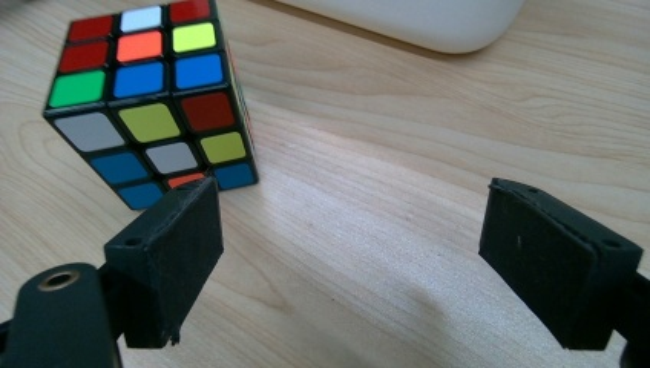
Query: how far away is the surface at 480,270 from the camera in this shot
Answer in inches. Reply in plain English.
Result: Maybe 5.0 inches.
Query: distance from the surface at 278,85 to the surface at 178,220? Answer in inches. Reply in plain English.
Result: ~5.3 inches
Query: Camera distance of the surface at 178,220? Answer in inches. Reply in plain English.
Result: 2.8 inches, roughly.
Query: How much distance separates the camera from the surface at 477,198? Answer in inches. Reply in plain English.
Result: Looks like 5.7 inches.
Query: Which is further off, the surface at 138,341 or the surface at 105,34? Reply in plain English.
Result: The surface at 105,34 is the farther one.
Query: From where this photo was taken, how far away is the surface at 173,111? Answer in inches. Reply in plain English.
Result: I'd estimate 4.2 inches.
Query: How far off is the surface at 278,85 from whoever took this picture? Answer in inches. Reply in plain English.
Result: 7.4 inches or so.
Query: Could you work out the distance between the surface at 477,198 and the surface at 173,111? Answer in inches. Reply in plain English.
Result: Roughly 4.9 inches.
